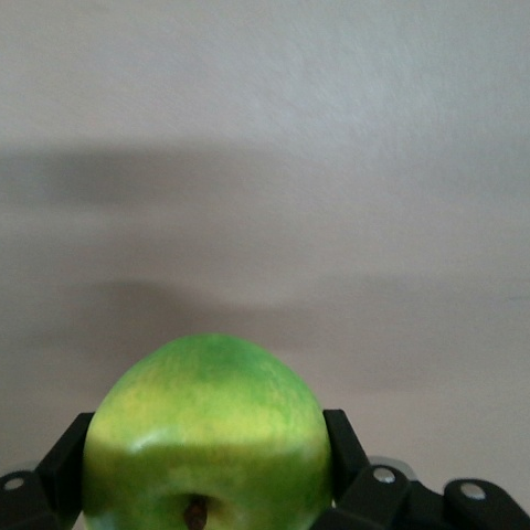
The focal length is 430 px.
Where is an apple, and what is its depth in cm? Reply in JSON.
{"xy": [207, 438], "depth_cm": 10.8}
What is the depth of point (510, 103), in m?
0.22
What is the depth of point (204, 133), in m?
0.22
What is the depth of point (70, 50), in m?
0.21
